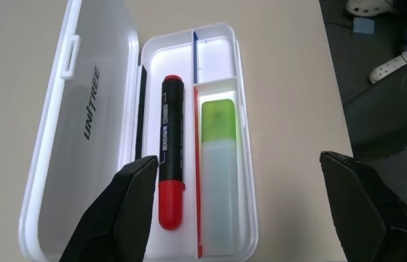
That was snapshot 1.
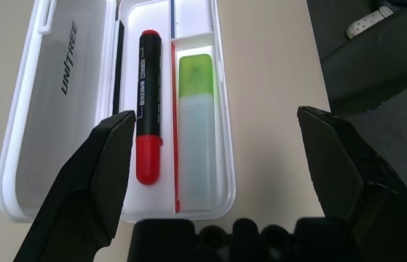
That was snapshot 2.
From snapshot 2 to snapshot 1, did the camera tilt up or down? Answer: Up.
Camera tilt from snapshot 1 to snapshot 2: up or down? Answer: Down.
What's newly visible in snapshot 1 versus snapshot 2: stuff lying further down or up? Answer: Up.
